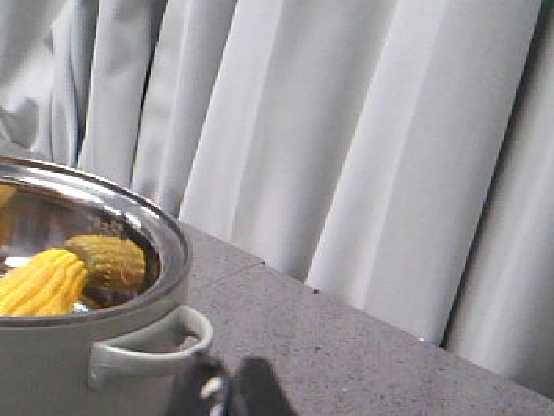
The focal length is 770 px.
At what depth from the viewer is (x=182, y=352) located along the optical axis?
1.250 feet

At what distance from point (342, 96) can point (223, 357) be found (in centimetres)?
29.8

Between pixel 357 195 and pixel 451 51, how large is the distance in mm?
167

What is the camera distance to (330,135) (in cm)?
78.7

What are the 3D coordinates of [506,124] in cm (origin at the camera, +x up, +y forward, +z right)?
(7.5, 70.4, 20.5)

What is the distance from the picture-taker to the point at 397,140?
0.720 m

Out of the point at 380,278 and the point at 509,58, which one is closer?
the point at 509,58

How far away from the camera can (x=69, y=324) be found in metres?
0.363

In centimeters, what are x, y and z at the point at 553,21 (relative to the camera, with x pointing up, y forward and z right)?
(16.0, 67.6, 23.6)

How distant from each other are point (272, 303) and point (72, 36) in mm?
435

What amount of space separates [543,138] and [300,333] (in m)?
0.271

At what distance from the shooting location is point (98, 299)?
52.3 centimetres

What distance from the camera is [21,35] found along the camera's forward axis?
0.981 meters

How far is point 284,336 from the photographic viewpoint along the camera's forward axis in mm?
683

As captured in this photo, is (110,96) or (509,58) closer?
(509,58)

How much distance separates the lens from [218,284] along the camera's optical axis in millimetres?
749

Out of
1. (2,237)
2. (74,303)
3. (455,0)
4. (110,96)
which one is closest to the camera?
(74,303)

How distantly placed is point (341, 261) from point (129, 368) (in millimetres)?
438

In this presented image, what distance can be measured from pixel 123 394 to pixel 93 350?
0.041 m

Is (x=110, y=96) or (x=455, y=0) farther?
(x=110, y=96)

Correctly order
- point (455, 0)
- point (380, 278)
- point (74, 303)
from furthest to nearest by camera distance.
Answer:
point (380, 278)
point (455, 0)
point (74, 303)

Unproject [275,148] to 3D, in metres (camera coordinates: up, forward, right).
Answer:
(0.062, 0.800, -0.002)

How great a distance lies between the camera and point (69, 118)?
0.955 metres
